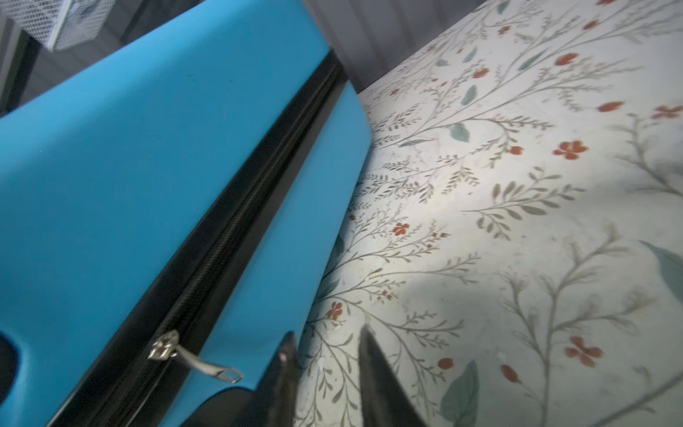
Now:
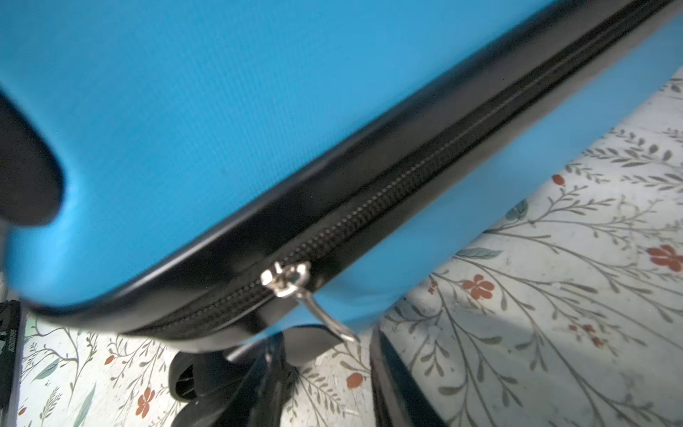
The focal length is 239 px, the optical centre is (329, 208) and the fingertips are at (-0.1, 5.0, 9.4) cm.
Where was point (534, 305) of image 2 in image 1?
[361, 299]
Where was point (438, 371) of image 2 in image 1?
[329, 388]
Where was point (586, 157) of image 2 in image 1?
[359, 197]
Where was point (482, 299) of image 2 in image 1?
[338, 317]
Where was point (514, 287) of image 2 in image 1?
[350, 296]
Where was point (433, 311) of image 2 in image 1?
[317, 348]
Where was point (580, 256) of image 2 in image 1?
[371, 254]
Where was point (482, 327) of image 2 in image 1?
[342, 335]
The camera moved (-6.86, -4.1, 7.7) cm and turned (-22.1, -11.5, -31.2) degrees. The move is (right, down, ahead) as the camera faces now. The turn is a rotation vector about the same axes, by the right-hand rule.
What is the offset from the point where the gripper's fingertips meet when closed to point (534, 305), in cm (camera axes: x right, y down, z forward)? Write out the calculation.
Same point in image 1: (361, 299)
Lens distortion: small
Without the rotation = (361, 299) rotated by (22.1, 11.5, 31.2) degrees = (379, 224)
Disparity in x = 379 - 534 = -155 px
Pixels from centre = 379 - 329 = 50 px
Depth = (focal length * move right - pixels from centre * move ahead) / disparity = (239 * (-6.86) - 50 * 7.7) / (-155) = (-1639.54 - 385) / (-155) = -2024.54 / (-155) = 13.1 cm
Right of the camera ~ 11.3 cm
Down from the camera ~ 4.9 cm
Offset = (right, down, depth) - fingertips = (11.3, 4.9, 13.1) - (-0.1, 5.0, 9.4) = (11.4, -0.1, 3.7) cm
If I closed now, would that point be between the fingertips? no
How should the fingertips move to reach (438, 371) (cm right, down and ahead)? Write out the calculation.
Same point in image 1: (329, 388)
Lens distortion: small
Without the rotation = (329, 388) rotated by (22.1, 11.5, 31.2) degrees = (316, 265)
Disparity in x = 316 - 438 = -122 px
Pixels from centre = 316 - 329 = -13 px
Depth = (focal length * move right - pixels from centre * move ahead) / disparity = (239 * (-6.86) - (-13) * 7.7) / (-122) = (-1639.54 - (-100.1)) / (-122) = -1539.44 / (-122) = 12.6 cm
Right of the camera ~ 5.8 cm
Down from the camera ~ 8.1 cm
Offset = (right, down, depth) - fingertips = (5.8, 8.1, 12.6) - (-0.1, 5.0, 9.4) = (5.9, 3.1, 3.2) cm
If I closed now, would that point be between the fingertips? no
